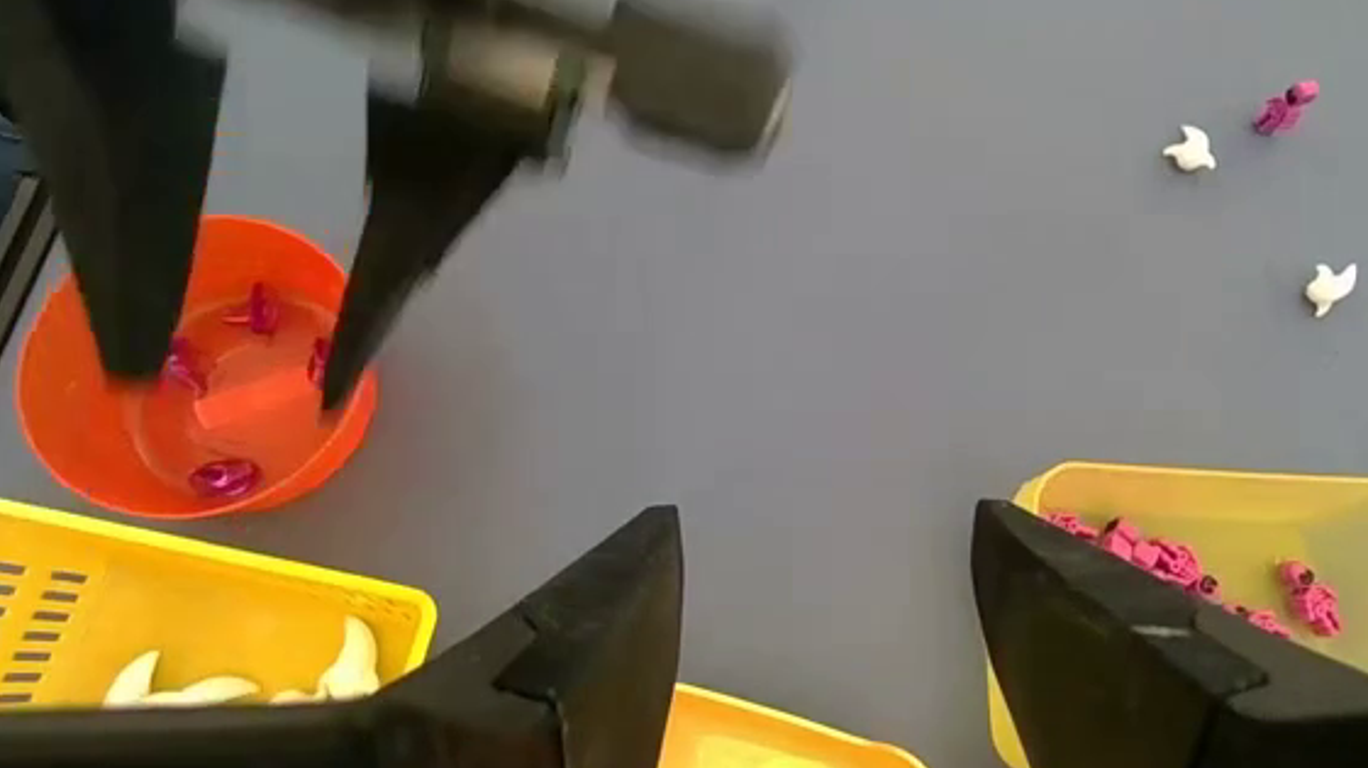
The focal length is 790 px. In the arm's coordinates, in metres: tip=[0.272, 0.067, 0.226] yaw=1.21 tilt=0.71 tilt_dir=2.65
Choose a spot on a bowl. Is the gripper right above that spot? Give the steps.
Bowl: at (71, 457)
Spot straight below the gripper: (715, 648)
Error right in the picture ≈ -0.235 m
Error up in the picture ≈ 0.060 m
Picture right, in the arm's axes = (cos(yaw), sin(yaw)) = (cos(1.21), sin(1.21)) = (0.353, 0.936)
Picture up, in the arm's axes = (-sin(yaw), cos(yaw)) = (-0.936, 0.353)
Move = error right · picture right + error up · picture up = -0.235 · (0.353, 0.936) + 0.060 · (-0.936, 0.353) = (-0.139, -0.199) m
Target = tip + move = (0.272, 0.067) + (-0.139, -0.199) = (0.133, -0.132) m
Length of the move = √((-0.139)² + (-0.199)²) = 0.243 m
Lined up (within 0.02 m)? 0.243 ≥ 0.02, so no
